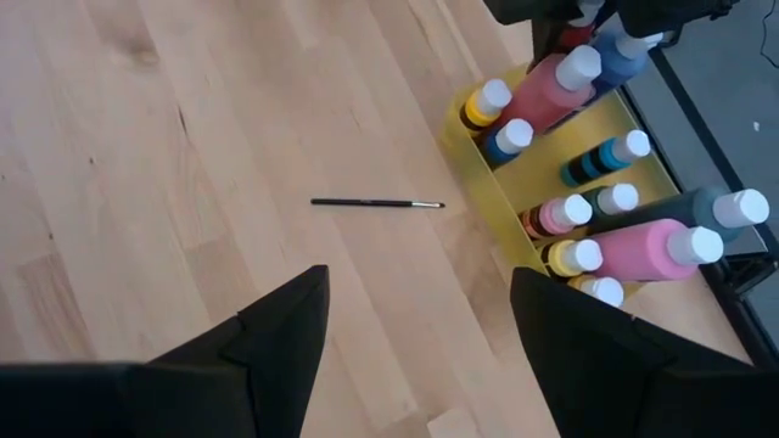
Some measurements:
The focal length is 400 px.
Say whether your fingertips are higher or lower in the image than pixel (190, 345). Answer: Higher.
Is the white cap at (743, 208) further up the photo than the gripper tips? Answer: Yes.
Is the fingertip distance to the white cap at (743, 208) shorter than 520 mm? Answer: Yes.
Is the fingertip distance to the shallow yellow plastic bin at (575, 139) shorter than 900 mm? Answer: Yes.
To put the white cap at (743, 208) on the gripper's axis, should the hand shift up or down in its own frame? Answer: Down.
